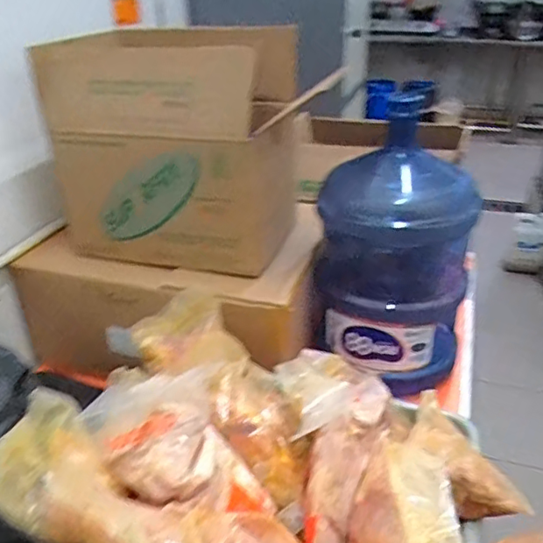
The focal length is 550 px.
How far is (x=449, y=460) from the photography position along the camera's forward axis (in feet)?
1.85

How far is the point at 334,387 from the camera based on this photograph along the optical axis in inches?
27.56

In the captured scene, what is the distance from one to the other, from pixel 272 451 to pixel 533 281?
7.720 feet

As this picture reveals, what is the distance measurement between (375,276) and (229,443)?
0.41 metres

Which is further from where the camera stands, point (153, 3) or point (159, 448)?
point (153, 3)

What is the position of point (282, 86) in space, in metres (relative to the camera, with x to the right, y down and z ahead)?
(0.019, -0.326, 0.967)

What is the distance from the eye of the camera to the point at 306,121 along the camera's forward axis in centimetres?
123.8

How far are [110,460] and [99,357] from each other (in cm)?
39.3

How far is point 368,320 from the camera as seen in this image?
88.8 centimetres

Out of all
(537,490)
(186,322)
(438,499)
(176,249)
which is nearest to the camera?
(438,499)

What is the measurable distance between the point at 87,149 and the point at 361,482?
64.1 cm

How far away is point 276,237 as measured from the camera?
3.232 ft

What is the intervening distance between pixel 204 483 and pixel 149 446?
2.86 inches

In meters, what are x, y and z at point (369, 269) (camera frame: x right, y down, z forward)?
(0.163, -0.004, 0.918)

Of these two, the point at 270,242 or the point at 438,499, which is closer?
the point at 438,499

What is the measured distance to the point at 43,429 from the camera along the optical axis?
1.969 ft

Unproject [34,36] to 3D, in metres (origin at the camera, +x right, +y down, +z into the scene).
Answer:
(-0.617, -0.612, 1.429)

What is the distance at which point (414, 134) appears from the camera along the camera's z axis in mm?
1277

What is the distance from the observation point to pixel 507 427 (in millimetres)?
1955

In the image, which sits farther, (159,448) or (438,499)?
(159,448)

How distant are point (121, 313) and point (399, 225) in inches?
18.82

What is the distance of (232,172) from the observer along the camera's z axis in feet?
2.71

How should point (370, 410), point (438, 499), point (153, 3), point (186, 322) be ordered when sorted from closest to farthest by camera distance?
1. point (438, 499)
2. point (370, 410)
3. point (186, 322)
4. point (153, 3)
